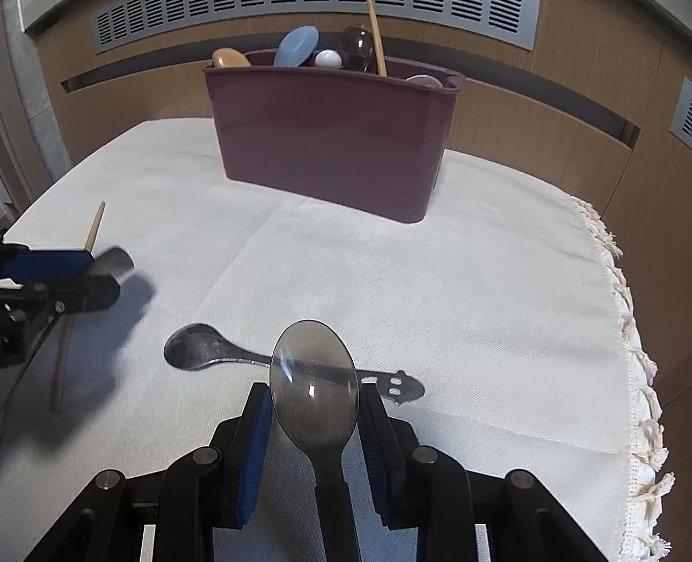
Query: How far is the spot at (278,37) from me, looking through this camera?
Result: 29.4 cm
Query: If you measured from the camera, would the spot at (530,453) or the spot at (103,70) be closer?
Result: The spot at (530,453)
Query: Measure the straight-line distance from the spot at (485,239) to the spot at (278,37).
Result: 30.6 cm
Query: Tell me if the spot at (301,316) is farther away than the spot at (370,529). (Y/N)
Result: Y
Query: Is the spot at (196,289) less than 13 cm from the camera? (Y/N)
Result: N
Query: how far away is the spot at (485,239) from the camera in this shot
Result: 23.1 cm
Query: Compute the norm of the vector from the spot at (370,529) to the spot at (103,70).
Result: 64.4 cm
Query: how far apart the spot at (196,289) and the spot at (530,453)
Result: 20.5 cm
